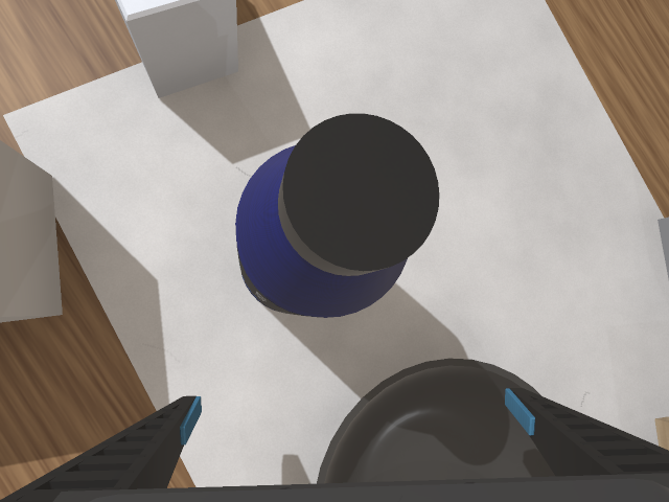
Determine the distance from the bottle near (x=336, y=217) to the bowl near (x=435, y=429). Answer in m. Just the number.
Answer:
0.164
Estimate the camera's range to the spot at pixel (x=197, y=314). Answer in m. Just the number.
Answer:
0.205
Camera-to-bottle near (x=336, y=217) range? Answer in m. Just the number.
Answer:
0.085
